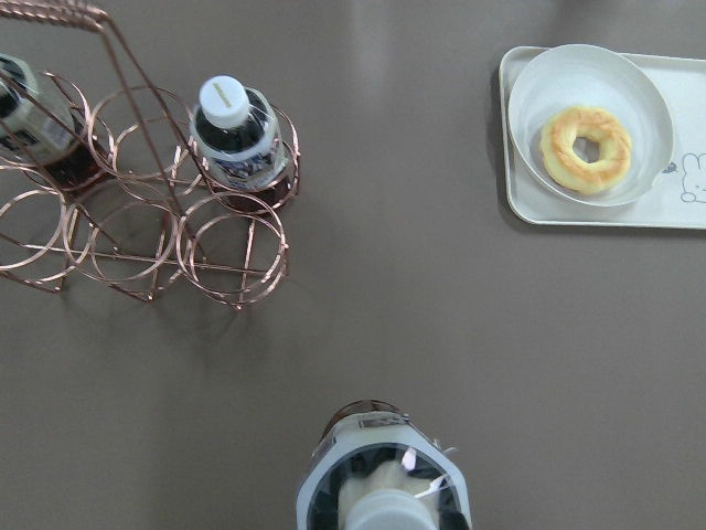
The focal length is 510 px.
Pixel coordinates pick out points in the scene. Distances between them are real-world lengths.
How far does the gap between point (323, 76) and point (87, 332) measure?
1.203 feet

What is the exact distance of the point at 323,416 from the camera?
19.77 inches

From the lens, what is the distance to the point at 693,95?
635mm

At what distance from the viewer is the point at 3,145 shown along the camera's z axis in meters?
0.39

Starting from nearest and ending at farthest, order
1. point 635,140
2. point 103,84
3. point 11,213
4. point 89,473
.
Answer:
point 89,473, point 11,213, point 103,84, point 635,140

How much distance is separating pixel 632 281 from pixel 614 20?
0.34 m

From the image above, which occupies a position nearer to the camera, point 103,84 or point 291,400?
point 291,400

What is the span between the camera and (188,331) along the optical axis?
1.653ft

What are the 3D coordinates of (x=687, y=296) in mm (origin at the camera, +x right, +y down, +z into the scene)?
(376, 32, 575)

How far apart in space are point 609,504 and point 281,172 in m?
0.46

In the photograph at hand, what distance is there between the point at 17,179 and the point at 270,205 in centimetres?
26.0

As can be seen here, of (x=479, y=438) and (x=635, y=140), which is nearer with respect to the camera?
(x=479, y=438)

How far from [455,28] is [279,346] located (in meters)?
0.43

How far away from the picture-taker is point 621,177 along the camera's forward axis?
0.57m

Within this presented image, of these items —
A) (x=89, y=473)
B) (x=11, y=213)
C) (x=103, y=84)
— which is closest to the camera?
(x=89, y=473)

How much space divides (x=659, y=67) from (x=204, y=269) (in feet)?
1.97

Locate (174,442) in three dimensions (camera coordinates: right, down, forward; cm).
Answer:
(-16.7, 16.3, 48.0)

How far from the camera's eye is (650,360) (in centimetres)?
55.3

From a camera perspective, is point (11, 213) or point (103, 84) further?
point (103, 84)

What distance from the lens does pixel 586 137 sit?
0.58 m

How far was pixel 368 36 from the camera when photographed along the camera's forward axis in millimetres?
599

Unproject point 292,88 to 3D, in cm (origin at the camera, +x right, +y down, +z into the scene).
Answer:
(-6.8, -20.0, 57.3)

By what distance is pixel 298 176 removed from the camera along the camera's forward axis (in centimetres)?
53.0
